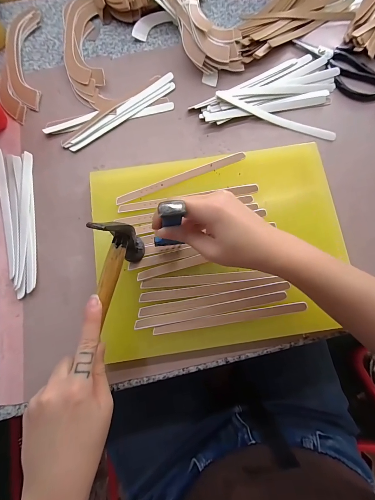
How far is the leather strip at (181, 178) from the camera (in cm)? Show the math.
Edges: (116, 202), (245, 154)
Physical size ≈ 20.4 cm
Size in pixels = √((245 - 116)² + (202 - 154)²) = 138 px
Focal length ≈ 270 px
Distance = focal length × physical size / size in pixels = 270 × 20.4 / 138 = 39.9 cm
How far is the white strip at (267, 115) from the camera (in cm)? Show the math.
Edges: (216, 94), (334, 140)
Physical size ≈ 20.2 cm
Size in pixels = √((334 - 216)² + (140 - 94)²) = 127 px
Distance = focal length × physical size / size in pixels = 270 × 20.2 / 127 = 42.9 cm
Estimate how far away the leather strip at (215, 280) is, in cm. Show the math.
Edges: (140, 285), (269, 275)
Physical size ≈ 17.1 cm
Size in pixels = √((269 - 140)² + (285 - 275)²) = 129 px
Distance = focal length × physical size / size in pixels = 270 × 17.1 / 129 = 35.8 cm
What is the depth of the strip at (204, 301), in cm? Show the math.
Edges: (138, 313), (288, 283)
Physical size ≈ 20.0 cm
Size in pixels = √((288 - 138)² + (313 - 283)²) = 153 px
Distance = focal length × physical size / size in pixels = 270 × 20.0 / 153 = 35.3 cm
